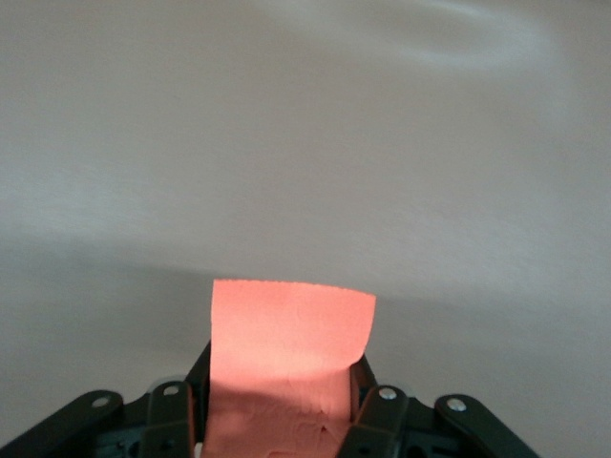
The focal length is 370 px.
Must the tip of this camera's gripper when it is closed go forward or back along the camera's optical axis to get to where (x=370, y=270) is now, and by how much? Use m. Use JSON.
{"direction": "forward", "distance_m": 0.151}

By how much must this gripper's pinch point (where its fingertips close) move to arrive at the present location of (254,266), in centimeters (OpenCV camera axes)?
(-3.5, -3.4, 14.4)

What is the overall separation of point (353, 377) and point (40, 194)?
30.2 cm

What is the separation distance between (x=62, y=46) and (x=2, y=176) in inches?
4.71

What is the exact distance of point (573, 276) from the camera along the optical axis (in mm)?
327

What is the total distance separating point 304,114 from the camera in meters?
0.319

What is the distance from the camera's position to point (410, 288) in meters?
0.316

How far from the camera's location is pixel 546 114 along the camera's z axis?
0.334m

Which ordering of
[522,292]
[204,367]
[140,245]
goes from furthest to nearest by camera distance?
[522,292] → [140,245] → [204,367]

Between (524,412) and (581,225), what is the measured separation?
0.568ft

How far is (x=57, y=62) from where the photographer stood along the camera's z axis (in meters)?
0.307

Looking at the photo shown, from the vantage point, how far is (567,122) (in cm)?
33.5

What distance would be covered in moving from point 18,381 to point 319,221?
271mm

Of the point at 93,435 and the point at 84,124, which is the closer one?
the point at 93,435

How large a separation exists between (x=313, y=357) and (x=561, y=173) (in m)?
0.320

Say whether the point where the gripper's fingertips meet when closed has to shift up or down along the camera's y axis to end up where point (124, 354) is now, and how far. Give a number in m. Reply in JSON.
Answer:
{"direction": "down", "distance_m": 0.036}

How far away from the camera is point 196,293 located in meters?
0.304

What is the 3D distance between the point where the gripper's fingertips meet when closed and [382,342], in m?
0.167

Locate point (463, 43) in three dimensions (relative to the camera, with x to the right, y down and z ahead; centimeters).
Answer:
(14.0, -17.2, 33.2)

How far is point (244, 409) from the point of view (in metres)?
0.126

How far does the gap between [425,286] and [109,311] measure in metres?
0.263

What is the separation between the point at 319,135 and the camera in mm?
318

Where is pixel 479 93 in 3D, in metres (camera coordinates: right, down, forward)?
(0.154, -0.126, 0.331)

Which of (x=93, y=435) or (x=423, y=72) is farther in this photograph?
(x=423, y=72)

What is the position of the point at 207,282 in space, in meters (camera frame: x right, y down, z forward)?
(-0.083, 0.041, 0.305)

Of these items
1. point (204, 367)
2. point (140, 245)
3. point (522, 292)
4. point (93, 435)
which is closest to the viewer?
point (93, 435)
